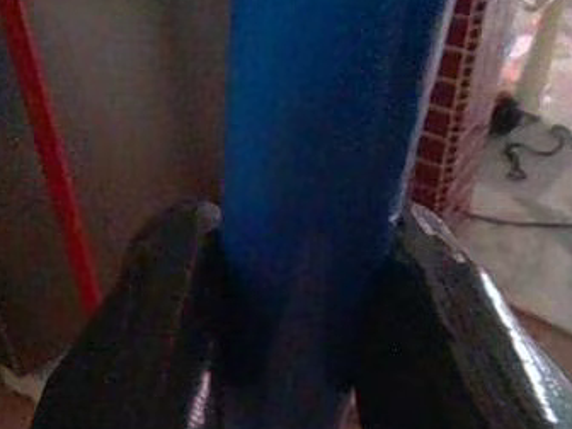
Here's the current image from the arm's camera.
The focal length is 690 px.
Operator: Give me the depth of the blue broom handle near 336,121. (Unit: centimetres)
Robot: 6.7 centimetres
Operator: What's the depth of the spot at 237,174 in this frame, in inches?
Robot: 2.9 inches
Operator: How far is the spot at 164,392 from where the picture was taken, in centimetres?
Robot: 6.2 centimetres
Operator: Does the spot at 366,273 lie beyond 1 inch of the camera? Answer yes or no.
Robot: yes
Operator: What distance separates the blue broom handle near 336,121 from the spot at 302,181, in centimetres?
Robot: 0.7 centimetres
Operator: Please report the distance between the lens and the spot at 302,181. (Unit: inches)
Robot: 2.8 inches
